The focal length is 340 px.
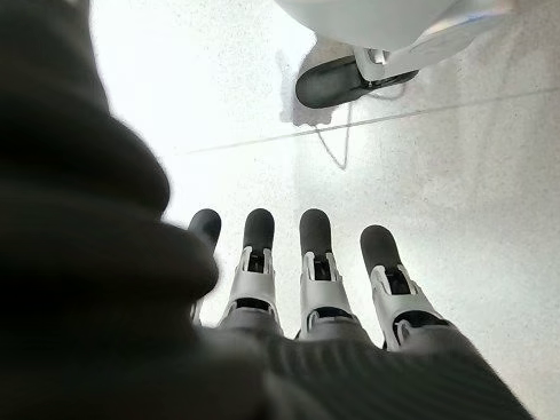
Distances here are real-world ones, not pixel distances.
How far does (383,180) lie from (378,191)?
0.019m

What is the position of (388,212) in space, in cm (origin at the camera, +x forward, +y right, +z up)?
(53.7, 16.6, -0.4)

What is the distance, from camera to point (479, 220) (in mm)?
523

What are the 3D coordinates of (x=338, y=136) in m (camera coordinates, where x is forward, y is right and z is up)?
(0.514, 0.086, 0.108)

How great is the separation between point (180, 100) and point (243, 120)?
4.32 inches

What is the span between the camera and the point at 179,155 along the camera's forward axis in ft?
1.873

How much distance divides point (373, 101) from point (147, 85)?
35.4 cm

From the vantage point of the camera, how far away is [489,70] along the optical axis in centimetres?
46.2

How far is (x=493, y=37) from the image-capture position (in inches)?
17.73

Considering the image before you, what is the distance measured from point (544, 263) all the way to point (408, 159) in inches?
10.07

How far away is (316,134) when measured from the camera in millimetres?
518

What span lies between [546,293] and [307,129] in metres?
0.439

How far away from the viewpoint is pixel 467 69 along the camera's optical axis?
46.5 cm

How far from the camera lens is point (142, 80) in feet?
1.770

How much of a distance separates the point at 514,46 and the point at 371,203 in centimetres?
26.2

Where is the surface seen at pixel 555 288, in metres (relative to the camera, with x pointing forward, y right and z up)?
(0.541, 0.413, -0.119)

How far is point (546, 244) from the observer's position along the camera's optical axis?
52.2cm

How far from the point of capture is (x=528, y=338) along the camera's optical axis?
0.570 metres
